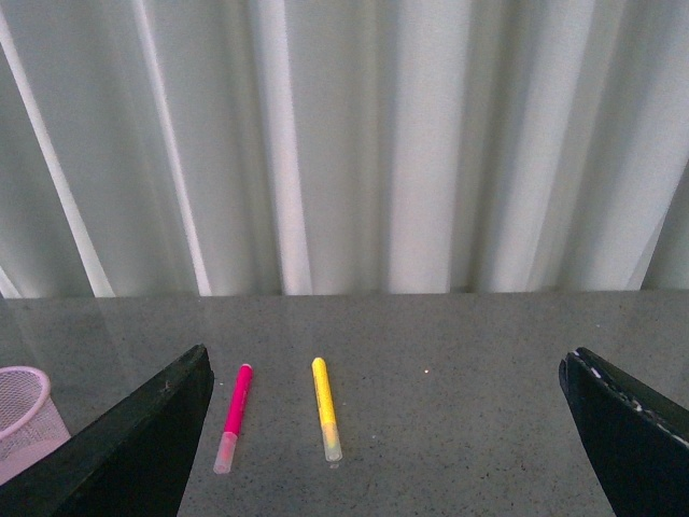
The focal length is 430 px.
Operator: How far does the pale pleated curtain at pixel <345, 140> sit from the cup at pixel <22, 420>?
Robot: approximately 442 mm
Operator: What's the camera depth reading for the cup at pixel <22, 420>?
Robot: approximately 324 mm
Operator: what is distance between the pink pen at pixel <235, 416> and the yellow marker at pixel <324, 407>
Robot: approximately 93 mm
